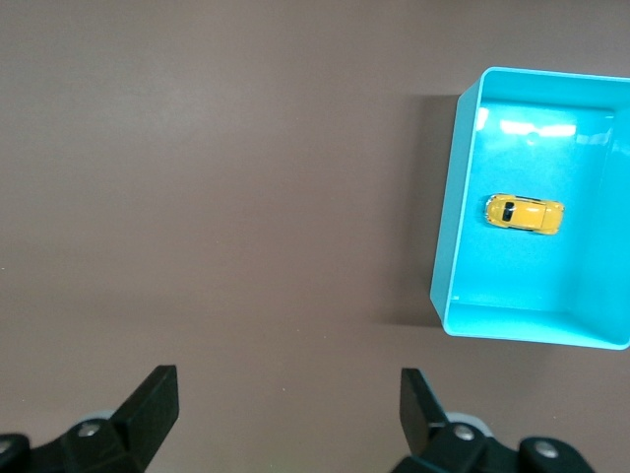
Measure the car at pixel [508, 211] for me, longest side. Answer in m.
0.102 m or so.
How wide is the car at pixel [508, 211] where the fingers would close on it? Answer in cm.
About 4.4 cm, judging by the image.
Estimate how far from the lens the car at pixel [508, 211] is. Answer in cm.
Roughly 51.8 cm from the viewpoint.
